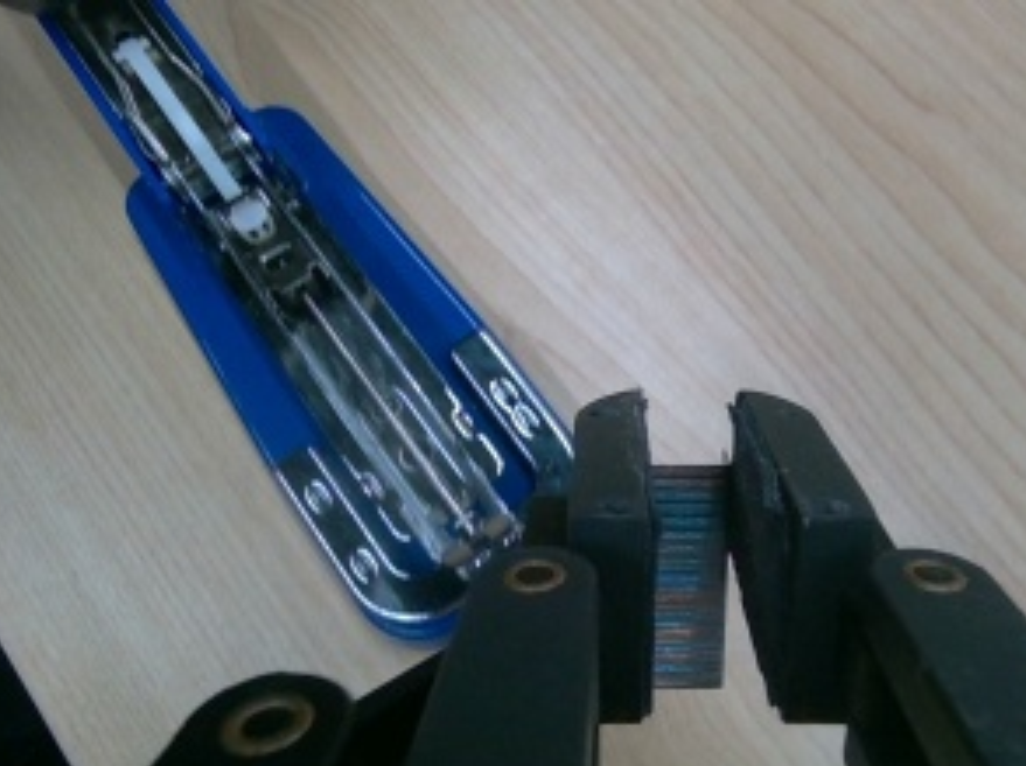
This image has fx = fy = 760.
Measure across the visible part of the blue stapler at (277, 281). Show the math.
Real size ≈ 5.0 cm
Opposite edges: (196, 334), (385, 213)
Apparent size = √((385 − 196)² + (334 − 213)²) = 224 px
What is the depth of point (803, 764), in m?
0.159
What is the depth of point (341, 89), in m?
0.203
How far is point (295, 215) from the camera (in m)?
0.159
